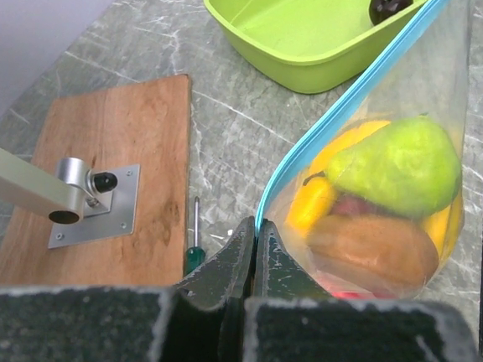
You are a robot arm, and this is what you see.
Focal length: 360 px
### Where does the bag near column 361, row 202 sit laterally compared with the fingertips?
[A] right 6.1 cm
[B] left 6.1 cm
[A]

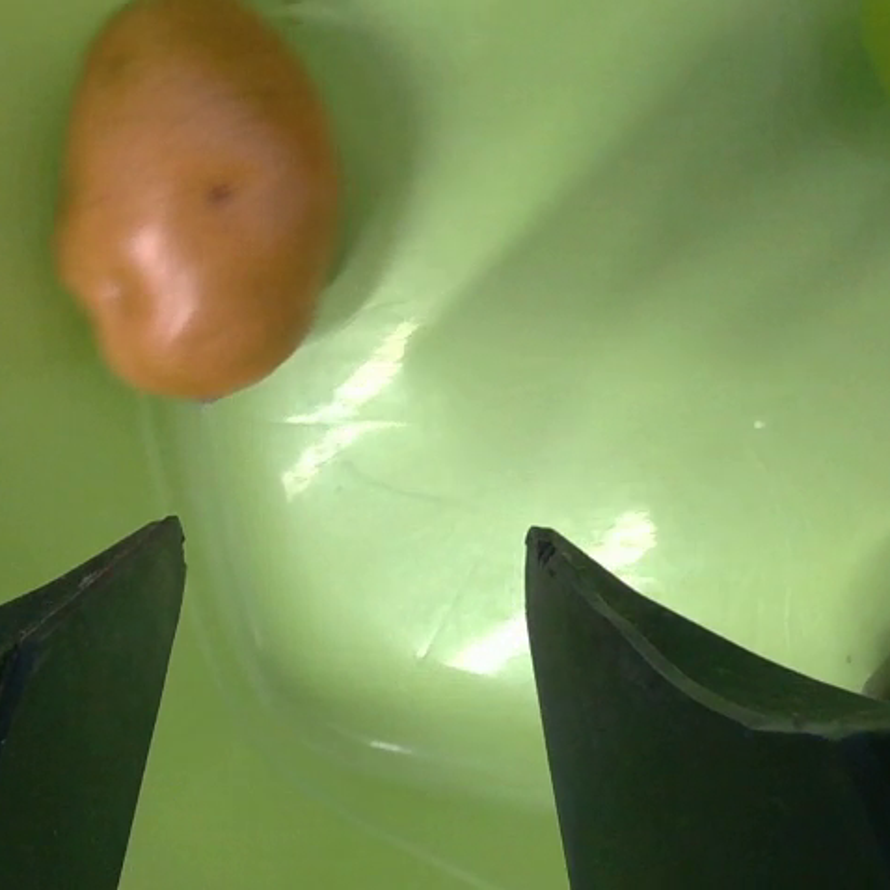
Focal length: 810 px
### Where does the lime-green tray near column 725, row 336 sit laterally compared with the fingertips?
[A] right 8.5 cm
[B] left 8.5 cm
[A]

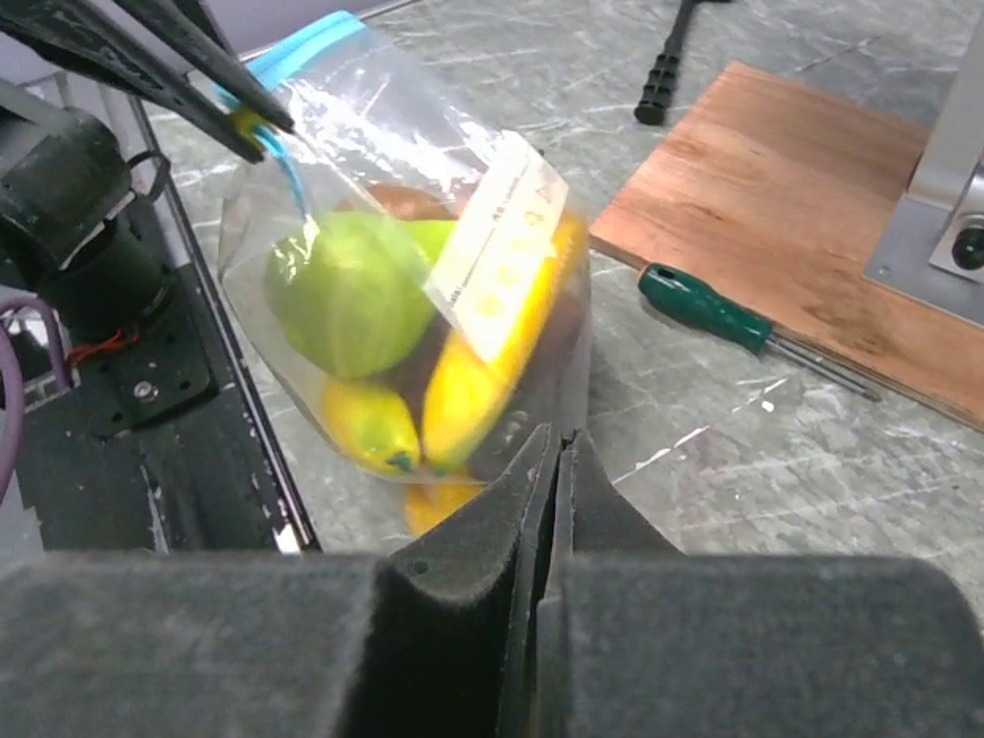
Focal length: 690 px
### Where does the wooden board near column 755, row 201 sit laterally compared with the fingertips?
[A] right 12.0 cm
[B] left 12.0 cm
[A]

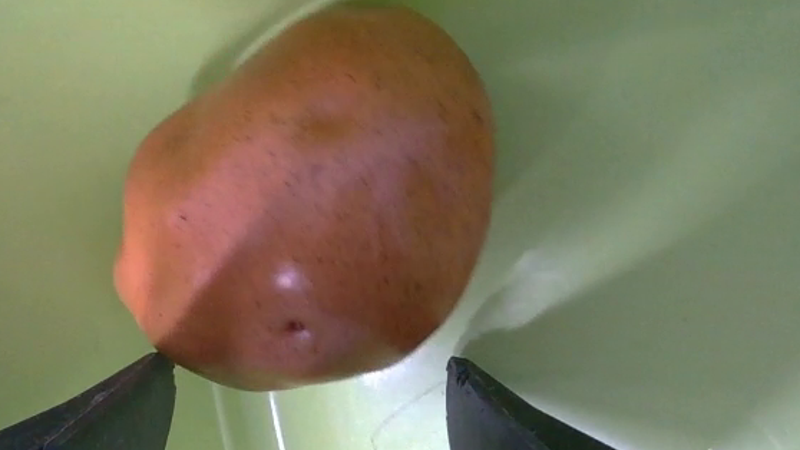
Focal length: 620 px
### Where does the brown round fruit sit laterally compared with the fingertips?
right 0.2 cm

